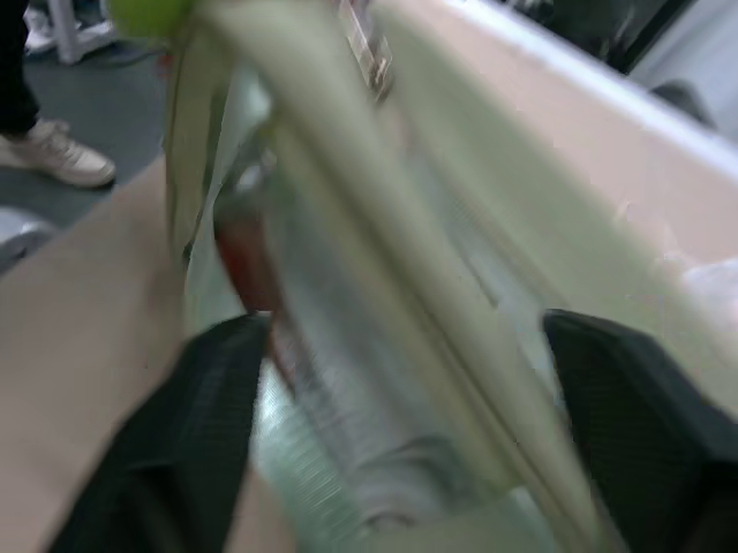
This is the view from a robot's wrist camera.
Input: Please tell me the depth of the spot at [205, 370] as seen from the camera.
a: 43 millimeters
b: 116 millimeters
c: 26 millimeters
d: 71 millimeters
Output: d
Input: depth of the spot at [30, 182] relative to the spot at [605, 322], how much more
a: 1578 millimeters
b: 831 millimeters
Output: b
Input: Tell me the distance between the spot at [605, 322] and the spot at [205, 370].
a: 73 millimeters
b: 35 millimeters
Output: a
